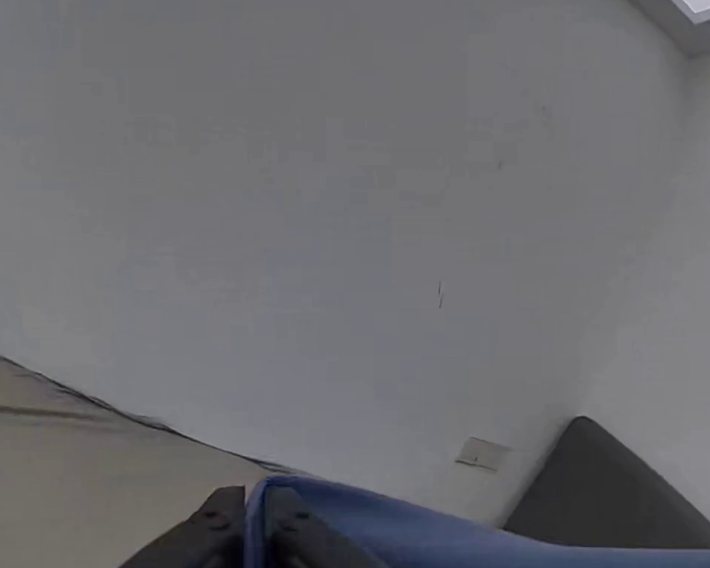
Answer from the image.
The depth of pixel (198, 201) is 38.5 inches.
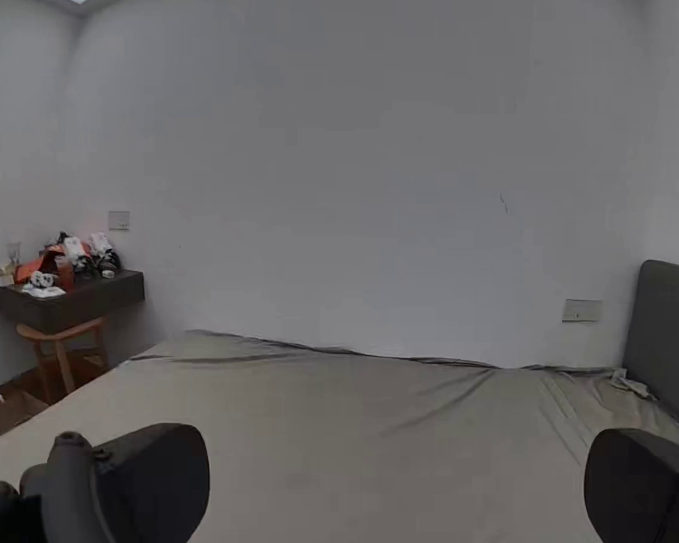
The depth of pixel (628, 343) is 40.6 inches.
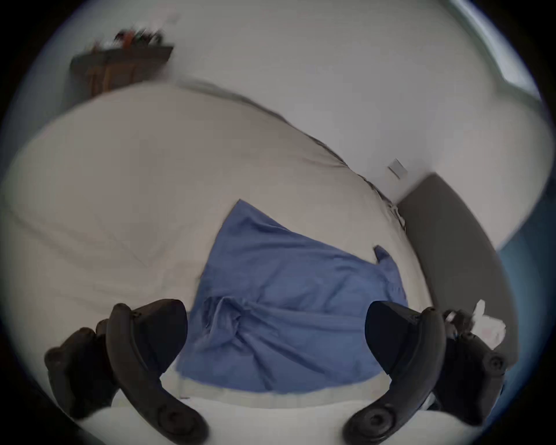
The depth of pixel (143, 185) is 10.6 inches.
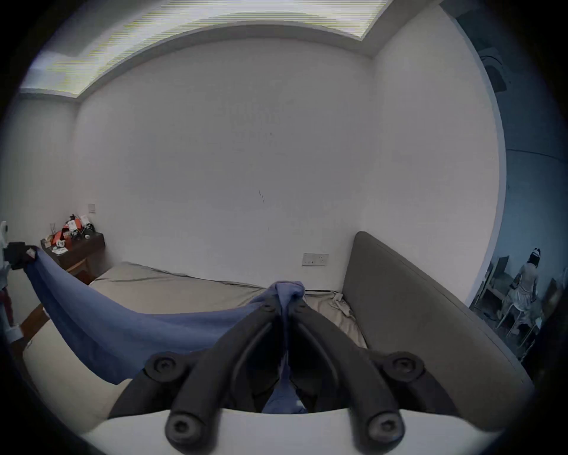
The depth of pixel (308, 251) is 44.3 inches.
